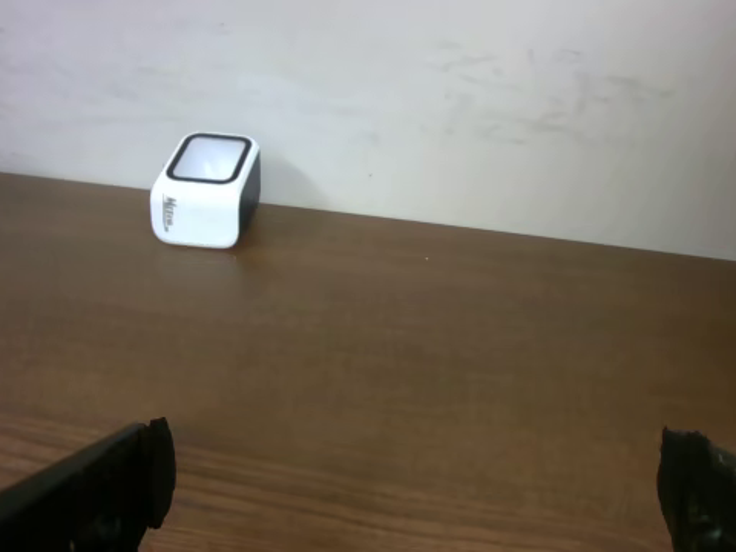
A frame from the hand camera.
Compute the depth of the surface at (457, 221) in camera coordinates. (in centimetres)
62.3 centimetres
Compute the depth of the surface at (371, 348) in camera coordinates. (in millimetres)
401 millimetres
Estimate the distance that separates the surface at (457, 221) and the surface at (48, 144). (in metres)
0.533 metres
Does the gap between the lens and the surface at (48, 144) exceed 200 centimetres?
No
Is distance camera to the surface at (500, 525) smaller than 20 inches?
Yes
